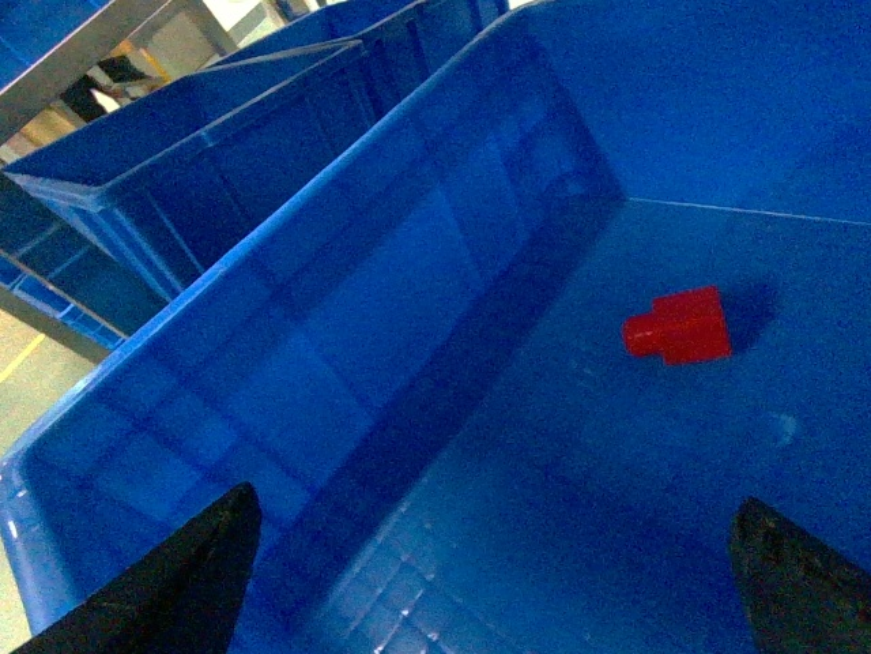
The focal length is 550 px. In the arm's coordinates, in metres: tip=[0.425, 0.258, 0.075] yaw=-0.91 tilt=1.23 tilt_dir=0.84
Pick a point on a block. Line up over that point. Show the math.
Block: pixel (681, 327)
Spot straight below the gripper: (660, 636)
Gap right in the image ≈ 0.044 m
Gap up in the image ≈ 0.152 m
Image right, in the arm's axes = (cos(yaw), sin(yaw)) = (cos(-0.91), sin(-0.91)) = (0.614, -0.790)
Image up, in the arm's axes = (-sin(yaw), cos(yaw)) = (0.790, 0.614)
Move = gap right × image right + gap up × image up = 0.044 × (0.614, -0.790) + 0.152 × (0.790, 0.614) = (0.147, 0.059) m
Target = tip + move = (0.425, 0.258) + (0.147, 0.059) = (0.572, 0.317) m
Distance to move = √(0.147² + 0.059²) = 0.158 m
Lined up before the move (within 0.02 m)? 0.158 ≥ 0.02, so no
